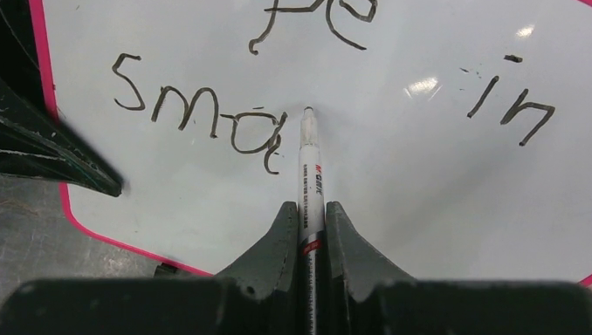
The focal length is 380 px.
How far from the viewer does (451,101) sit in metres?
0.17

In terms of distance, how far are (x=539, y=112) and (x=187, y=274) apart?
0.28 meters

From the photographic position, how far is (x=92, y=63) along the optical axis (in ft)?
0.66

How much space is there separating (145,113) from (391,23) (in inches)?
5.55

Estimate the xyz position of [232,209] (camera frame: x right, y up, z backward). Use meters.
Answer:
(-0.041, -0.028, -0.254)

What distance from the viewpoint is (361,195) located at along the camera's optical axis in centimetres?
22.2

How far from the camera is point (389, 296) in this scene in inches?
1.24

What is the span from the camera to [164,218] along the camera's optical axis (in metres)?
0.27

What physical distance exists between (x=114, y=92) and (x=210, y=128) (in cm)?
5.5

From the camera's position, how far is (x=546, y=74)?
0.16 metres

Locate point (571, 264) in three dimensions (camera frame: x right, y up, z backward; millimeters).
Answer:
(173, -61, -225)

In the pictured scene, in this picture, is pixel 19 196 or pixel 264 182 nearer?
pixel 264 182

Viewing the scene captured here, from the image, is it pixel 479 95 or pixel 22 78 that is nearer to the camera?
pixel 479 95

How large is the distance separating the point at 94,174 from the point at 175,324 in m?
0.24

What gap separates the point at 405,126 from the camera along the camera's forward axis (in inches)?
7.36

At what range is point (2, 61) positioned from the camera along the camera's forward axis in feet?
0.70

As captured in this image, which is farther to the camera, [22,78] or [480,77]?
[22,78]

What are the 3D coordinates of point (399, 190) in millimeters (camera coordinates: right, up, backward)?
(60, -13, -213)

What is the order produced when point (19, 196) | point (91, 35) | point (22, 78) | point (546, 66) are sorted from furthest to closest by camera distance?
point (19, 196) > point (22, 78) > point (91, 35) > point (546, 66)

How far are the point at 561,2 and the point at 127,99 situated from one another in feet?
0.69

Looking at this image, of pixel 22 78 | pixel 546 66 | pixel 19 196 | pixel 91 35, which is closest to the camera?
pixel 546 66

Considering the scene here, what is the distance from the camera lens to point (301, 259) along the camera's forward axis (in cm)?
8.6

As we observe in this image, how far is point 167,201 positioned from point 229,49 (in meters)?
0.13
